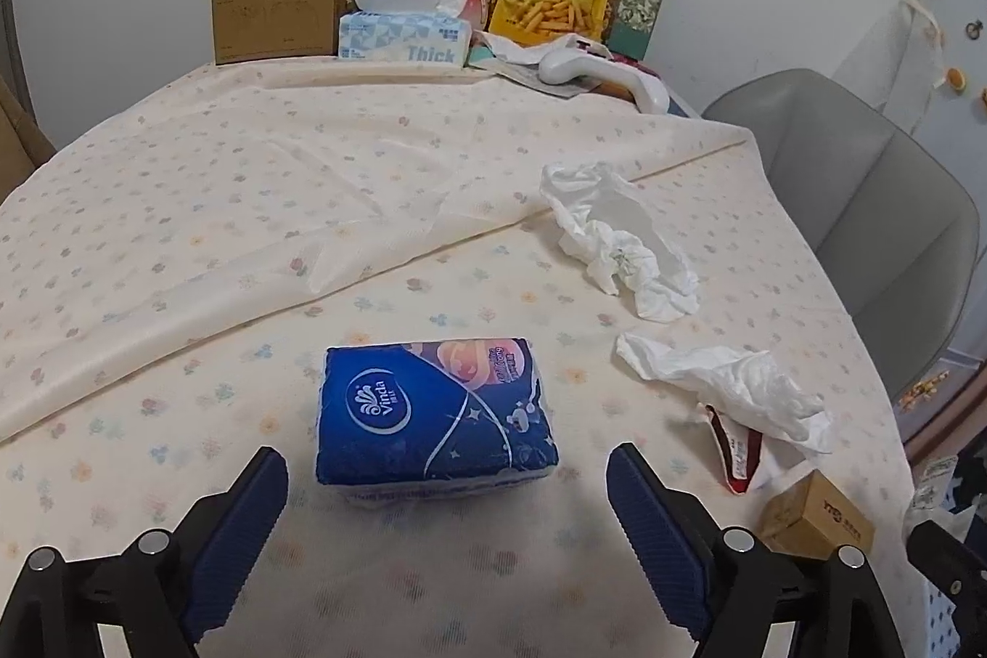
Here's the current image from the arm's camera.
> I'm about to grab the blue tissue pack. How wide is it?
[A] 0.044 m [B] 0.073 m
B
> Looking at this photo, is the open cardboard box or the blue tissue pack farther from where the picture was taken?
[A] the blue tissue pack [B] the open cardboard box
B
